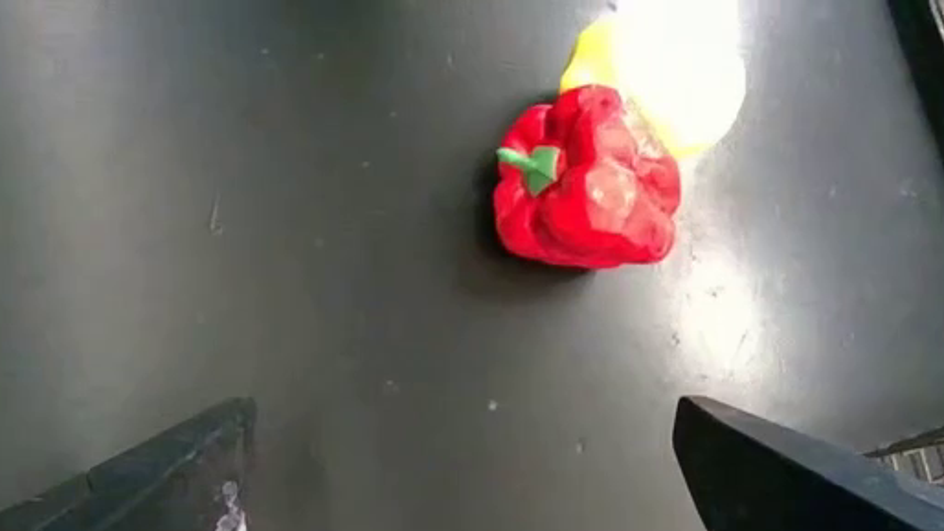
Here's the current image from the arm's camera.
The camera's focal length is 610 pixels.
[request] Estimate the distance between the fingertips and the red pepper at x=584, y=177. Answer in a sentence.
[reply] The straight-line distance between the gripper tips and the red pepper at x=584, y=177 is 13.8 centimeters.
